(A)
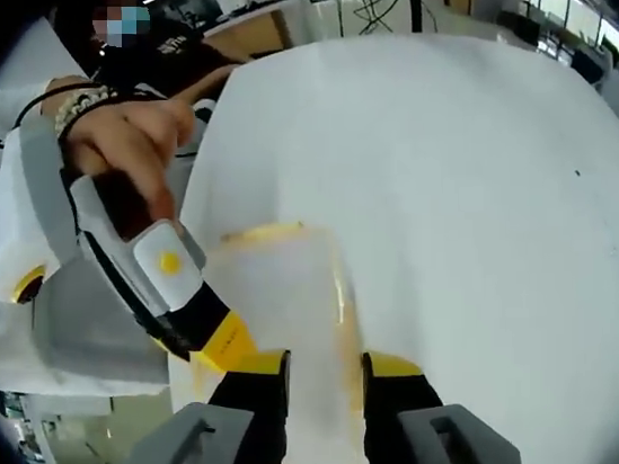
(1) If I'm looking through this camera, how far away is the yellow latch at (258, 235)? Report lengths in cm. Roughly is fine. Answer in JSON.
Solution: {"value_cm": 25}
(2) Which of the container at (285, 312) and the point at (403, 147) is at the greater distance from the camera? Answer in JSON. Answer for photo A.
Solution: {"value": "point at (403, 147)"}
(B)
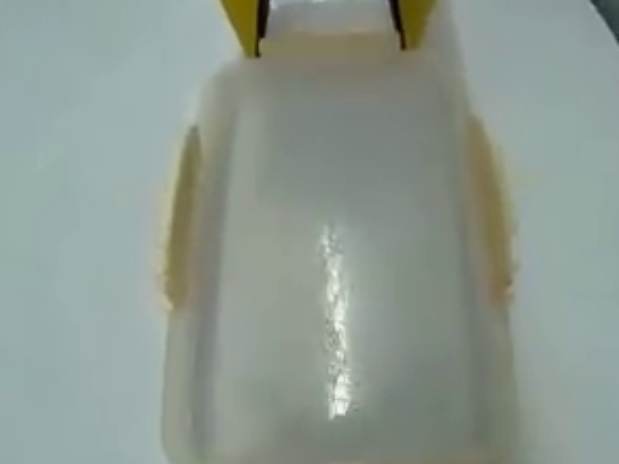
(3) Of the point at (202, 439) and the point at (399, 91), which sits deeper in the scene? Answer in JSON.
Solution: {"value": "point at (399, 91)"}
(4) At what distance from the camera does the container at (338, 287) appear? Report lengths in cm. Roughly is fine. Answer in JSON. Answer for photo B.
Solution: {"value_cm": 15}
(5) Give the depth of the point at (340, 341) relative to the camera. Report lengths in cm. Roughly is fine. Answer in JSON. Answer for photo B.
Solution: {"value_cm": 14}
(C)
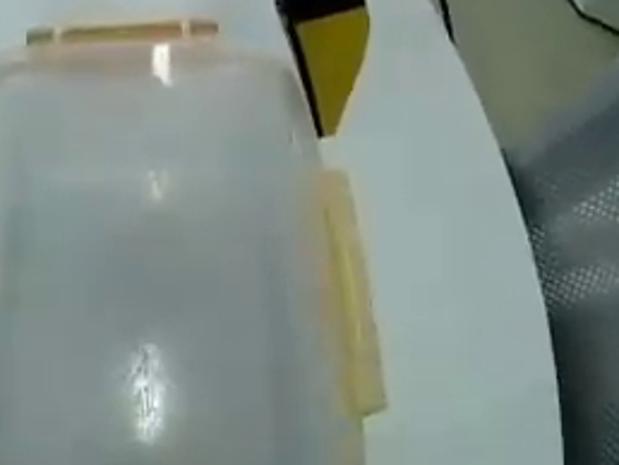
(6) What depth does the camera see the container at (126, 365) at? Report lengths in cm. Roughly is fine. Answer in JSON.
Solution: {"value_cm": 14}
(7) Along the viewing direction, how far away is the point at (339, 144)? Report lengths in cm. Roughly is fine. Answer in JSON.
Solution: {"value_cm": 23}
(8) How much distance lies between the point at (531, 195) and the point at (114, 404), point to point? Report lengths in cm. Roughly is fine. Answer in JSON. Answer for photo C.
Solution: {"value_cm": 23}
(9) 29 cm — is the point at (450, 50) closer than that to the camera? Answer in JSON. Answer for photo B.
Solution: {"value": true}
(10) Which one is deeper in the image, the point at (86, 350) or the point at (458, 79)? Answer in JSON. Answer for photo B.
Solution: {"value": "point at (458, 79)"}
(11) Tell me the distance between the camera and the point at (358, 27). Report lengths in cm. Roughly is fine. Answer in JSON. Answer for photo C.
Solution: {"value_cm": 13}
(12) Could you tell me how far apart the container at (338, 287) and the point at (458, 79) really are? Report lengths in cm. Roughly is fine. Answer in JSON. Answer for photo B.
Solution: {"value_cm": 12}
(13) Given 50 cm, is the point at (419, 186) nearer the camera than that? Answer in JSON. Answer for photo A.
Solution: {"value": true}
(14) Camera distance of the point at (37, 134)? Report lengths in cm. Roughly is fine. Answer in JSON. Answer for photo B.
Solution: {"value_cm": 22}
